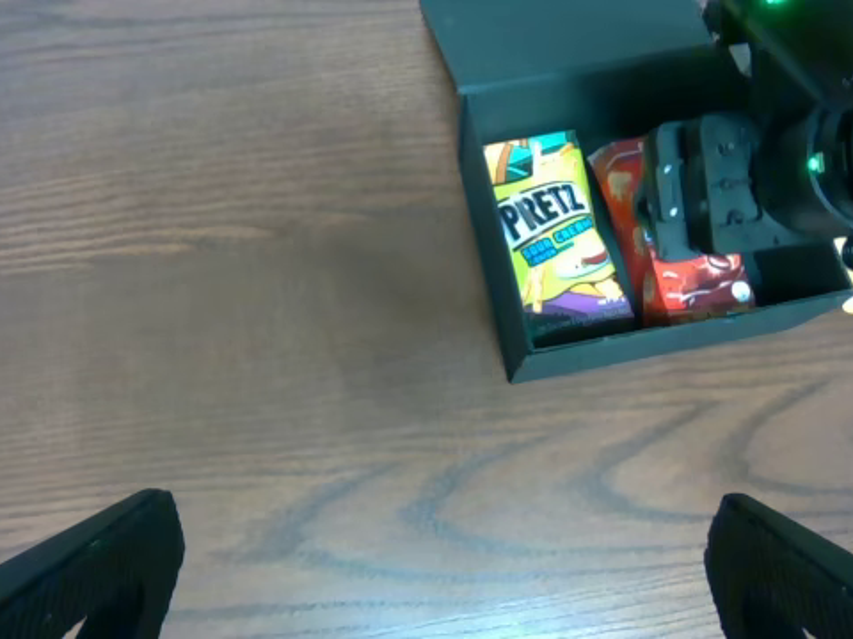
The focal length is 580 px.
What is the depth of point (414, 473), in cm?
37.8
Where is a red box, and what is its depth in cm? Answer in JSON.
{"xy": [697, 290], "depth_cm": 36.1}
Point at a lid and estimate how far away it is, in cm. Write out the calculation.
Position in the image: (509, 41)
Endpoints: (439, 47), (692, 47)
Apparent size = 692 - 439 = 253 px
Actual size ≈ 17.2 cm
Depth = focal length · actual size / apparent size = 580 · 17.2 / 253 = 39.4 cm
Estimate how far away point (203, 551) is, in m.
0.365
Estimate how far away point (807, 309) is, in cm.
34.1
